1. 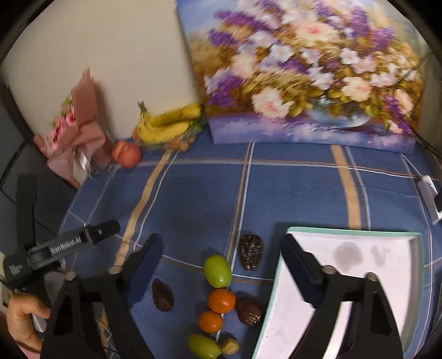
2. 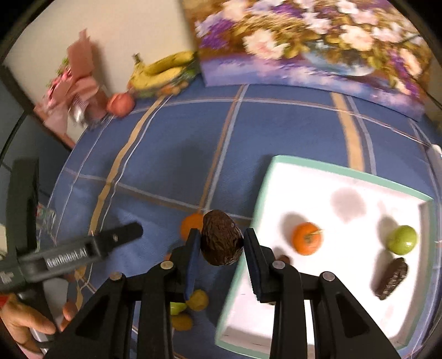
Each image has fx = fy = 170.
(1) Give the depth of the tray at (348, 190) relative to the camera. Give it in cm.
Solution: approx. 17.5 cm
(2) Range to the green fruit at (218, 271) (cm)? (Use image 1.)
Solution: approx. 21.0 cm
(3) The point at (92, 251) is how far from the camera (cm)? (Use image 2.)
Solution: approx. 8.8 cm
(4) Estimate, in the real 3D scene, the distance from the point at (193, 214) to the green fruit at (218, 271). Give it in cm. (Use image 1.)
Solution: approx. 12.5 cm
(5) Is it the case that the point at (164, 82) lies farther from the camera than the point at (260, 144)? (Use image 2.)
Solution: yes
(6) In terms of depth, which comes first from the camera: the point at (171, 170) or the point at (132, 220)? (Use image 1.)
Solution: the point at (132, 220)
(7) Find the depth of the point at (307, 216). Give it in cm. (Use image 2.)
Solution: approx. 17.9 cm
